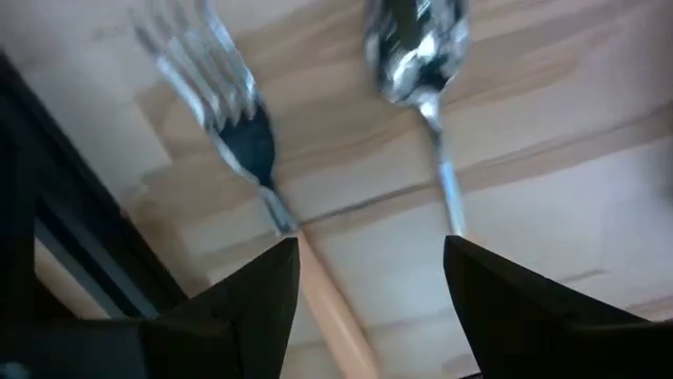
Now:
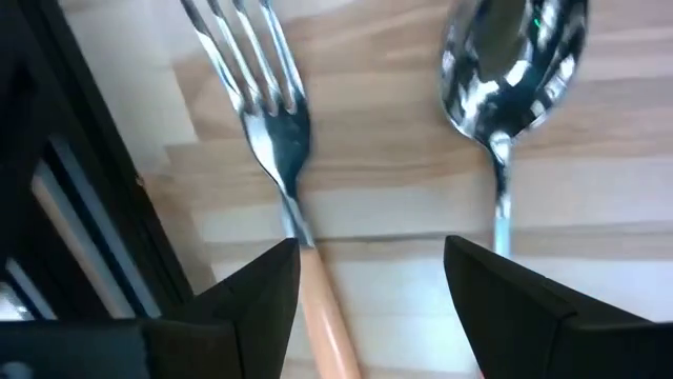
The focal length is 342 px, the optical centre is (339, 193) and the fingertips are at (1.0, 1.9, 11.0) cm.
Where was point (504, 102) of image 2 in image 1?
[421, 69]
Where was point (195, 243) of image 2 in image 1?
[186, 258]
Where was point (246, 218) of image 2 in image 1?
[231, 222]
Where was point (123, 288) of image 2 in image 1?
[123, 309]
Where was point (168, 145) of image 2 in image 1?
[144, 173]
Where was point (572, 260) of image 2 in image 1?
[509, 184]
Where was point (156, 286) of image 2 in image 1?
[155, 299]
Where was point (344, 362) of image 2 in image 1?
[353, 338]
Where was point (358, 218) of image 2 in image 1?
[332, 195]
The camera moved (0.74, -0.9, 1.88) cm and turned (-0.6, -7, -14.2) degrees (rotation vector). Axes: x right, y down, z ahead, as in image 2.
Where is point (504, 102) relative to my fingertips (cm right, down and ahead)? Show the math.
In image 1: (421, 69)
Lens distortion: small
With the camera's turn undone = (421, 69) rotated by (0.6, 7, 14.2) degrees = (497, 90)
Parallax in y = 90 - 102 = -12 px
Pixels from centre = 90 - 193 = -103 px
Depth = (focal length * move down - pixels from centre * move ahead) / parallax = (342 * (-0.9) - (-103) * 1.88) / (-12) = (-307.8 - (-193.64)) / (-12) = -114.16 / (-12) = 9.5 cm
Right of the camera = (x - centre x) * depth / focal length = (504 - 339) * 9.5 / 342 = 4.6 cm
Down from the camera = (y - centre y) * depth / focal length = (102 - 193) * 9.5 / 342 = -2.5 cm
Offset = (right, down, depth) - fingertips = (4.6, -2.5, 9.5) - (1.0, 1.9, 11.0) = (3.6, -4.4, -1.5) cm
Between the fingers? no
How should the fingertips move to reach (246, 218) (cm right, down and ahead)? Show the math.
In image 1: (231, 222)
Lens distortion: small
With the camera's turn undone = (231, 222) rotated by (0.6, 7, 14.2) degrees = (272, 196)
Parallax in x = 272 - 246 = 26 px
Pixels from centre = 272 - 339 = -67 px
Depth = (focal length * move right - pixels from centre * move ahead) / parallax = (342 * 0.74 - (-67) * 1.88) / 26 = (253.08 - (-125.96)) / 26 = 379.04 / 26 = 14.6 cm
Right of the camera = (x - centre x) * depth / focal length = (246 - 339) * 14.6 / 342 = -4.0 cm
Down from the camera = (y - centre y) * depth / focal length = (218 - 193) * 14.6 / 342 = 1.1 cm
Offset = (right, down, depth) - fingertips = (-4.0, 1.1, 14.6) - (1.0, 1.9, 11.0) = (-5.0, -0.8, 3.6) cm
Between the fingers? no
